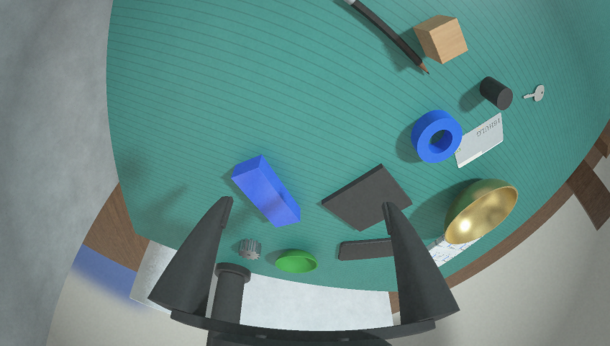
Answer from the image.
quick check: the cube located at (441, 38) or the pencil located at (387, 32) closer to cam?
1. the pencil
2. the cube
2. the cube
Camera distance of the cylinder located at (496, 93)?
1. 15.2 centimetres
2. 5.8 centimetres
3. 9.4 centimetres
1. 15.2 centimetres
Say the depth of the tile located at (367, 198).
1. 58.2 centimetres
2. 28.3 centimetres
2. 28.3 centimetres
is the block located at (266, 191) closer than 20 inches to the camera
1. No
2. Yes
2. Yes
